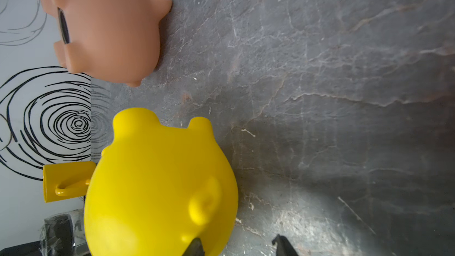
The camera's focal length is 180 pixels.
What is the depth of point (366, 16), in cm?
9.8
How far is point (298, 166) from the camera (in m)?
0.125
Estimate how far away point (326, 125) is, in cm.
11.3
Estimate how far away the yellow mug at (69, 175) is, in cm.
41.7
